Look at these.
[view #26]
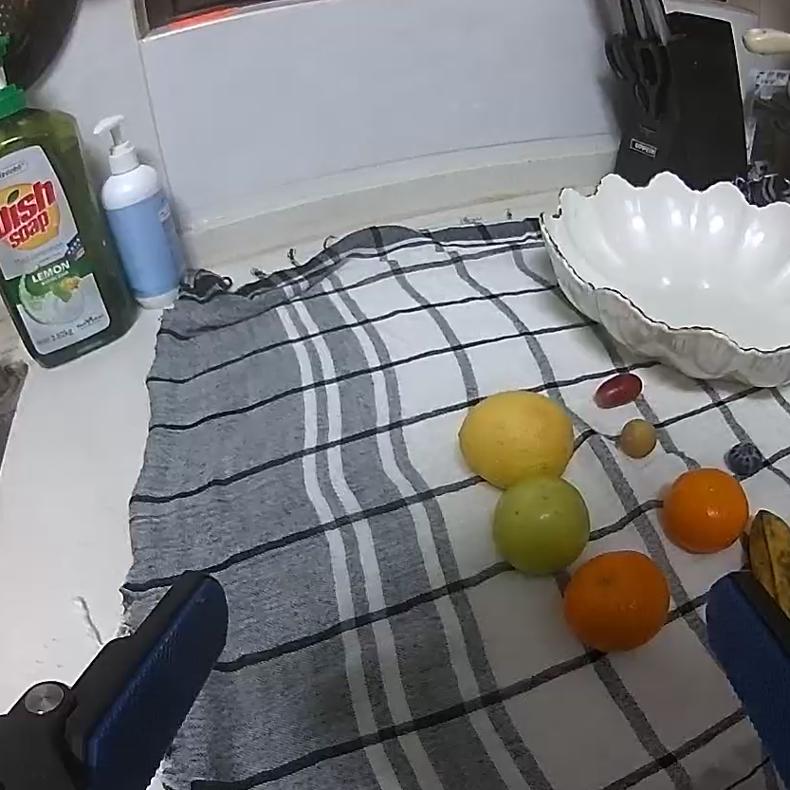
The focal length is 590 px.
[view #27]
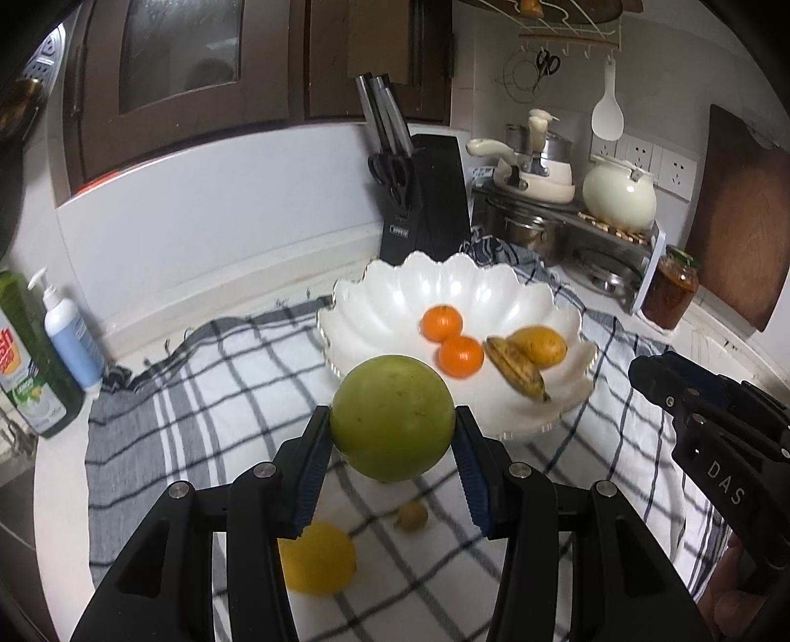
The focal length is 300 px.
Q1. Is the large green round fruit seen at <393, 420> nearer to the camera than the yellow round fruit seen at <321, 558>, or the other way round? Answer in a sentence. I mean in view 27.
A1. Of the yellow round fruit seen at <321, 558> and the large green round fruit seen at <393, 420>, the one in front from the camera's view is the large green round fruit.

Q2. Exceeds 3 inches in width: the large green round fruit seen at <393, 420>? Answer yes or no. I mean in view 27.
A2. no

